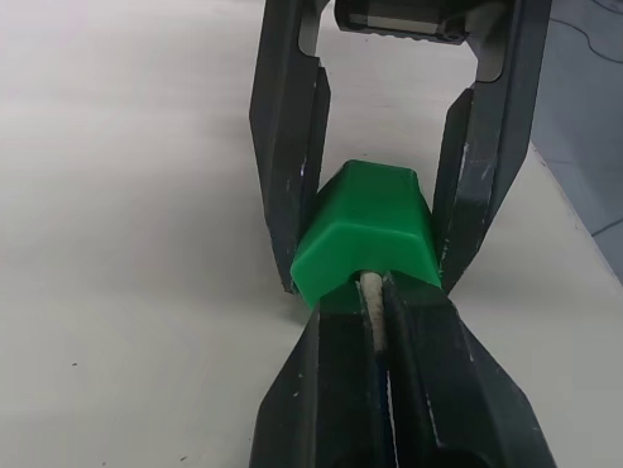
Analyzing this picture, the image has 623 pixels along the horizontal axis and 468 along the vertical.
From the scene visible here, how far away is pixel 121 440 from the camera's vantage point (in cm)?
9.0

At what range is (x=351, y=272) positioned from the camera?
101 mm

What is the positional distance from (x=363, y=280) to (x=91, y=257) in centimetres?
6.9

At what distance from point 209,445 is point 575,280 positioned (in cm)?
10.2

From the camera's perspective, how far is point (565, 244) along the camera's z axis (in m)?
0.143

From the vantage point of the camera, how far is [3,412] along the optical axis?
0.304ft

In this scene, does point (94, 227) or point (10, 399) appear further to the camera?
point (94, 227)

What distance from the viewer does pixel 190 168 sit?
0.152 meters

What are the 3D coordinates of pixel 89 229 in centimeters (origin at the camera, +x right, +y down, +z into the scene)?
(-5.7, -0.1, 12.9)

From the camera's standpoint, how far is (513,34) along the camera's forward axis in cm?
10.5

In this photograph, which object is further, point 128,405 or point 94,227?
point 94,227

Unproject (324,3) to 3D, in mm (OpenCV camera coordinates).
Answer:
(3, -55, 120)

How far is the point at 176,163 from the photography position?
0.503ft

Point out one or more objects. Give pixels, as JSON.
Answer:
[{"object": "lace", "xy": [374, 304]}]

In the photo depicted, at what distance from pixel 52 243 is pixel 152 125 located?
57 mm

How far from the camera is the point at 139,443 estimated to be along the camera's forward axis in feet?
0.296
